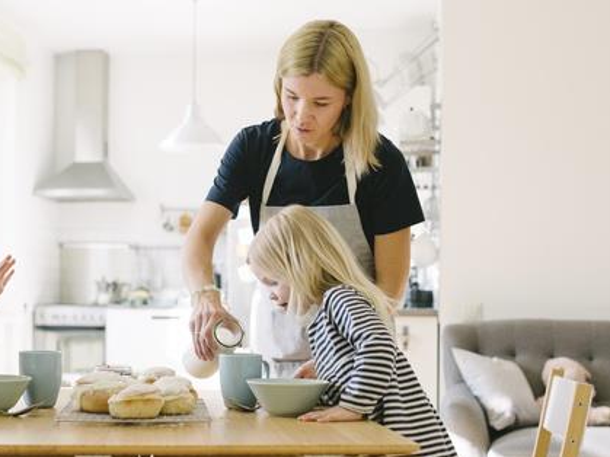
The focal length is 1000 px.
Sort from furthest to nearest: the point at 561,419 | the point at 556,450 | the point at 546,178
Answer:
the point at 546,178
the point at 556,450
the point at 561,419

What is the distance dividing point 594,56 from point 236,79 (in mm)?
3427

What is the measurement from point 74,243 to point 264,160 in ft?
18.3

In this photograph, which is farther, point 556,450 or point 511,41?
point 511,41

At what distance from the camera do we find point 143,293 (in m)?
7.09

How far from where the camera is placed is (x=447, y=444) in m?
1.69

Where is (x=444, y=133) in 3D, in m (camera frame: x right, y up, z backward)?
(0.61, 0.42, -4.47)

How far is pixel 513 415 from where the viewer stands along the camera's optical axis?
3646 mm

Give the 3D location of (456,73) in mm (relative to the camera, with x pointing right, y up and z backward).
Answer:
(662, 680, -4500)

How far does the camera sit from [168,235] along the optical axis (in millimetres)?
7399

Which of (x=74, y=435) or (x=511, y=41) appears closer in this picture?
(x=74, y=435)

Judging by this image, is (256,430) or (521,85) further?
(521,85)

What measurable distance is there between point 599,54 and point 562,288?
1026 millimetres

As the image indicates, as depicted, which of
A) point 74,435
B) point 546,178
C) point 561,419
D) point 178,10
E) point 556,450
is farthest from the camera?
point 178,10

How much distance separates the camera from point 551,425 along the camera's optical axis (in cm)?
184

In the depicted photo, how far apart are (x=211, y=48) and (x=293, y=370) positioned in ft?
18.6

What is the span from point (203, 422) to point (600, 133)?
338 cm

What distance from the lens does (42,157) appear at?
23.5 feet

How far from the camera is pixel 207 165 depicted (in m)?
7.41

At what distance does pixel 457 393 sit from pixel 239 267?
2.79 m

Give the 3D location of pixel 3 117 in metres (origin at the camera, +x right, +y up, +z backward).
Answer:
(-2.00, 0.74, -6.59)

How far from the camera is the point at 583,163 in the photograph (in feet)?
14.6

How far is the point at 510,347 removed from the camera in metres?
4.05
